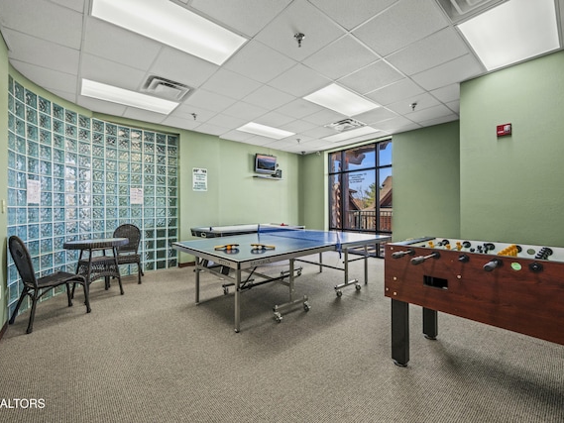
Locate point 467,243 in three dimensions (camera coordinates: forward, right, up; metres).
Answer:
(2.34, 1.64, -0.28)

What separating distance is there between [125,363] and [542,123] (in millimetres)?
4651

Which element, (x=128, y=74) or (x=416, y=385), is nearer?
(x=416, y=385)

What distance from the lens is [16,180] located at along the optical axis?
2835mm

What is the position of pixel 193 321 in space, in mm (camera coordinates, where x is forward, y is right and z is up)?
(2705, -947, -1175)

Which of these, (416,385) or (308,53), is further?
(308,53)

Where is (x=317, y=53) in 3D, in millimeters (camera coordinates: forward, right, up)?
(2708, 368, 1652)

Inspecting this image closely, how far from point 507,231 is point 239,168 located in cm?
504

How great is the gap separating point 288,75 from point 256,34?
2.68ft

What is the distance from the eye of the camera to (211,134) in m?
5.53

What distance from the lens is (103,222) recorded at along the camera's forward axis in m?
4.23

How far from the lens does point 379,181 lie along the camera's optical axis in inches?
243

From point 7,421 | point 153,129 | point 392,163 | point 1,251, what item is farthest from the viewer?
point 392,163

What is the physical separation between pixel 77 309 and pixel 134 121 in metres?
3.21

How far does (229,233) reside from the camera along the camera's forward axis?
15.3 ft

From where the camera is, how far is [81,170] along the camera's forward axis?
13.0 feet

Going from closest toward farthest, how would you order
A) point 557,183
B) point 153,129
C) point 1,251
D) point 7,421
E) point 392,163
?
point 7,421 → point 1,251 → point 557,183 → point 153,129 → point 392,163

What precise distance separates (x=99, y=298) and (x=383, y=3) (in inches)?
177

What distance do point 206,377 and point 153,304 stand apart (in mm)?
1725

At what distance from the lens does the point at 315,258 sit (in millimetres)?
6247

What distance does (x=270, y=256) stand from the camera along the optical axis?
245cm

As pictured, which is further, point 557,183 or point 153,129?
point 153,129

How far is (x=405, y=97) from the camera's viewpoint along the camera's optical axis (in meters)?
3.80
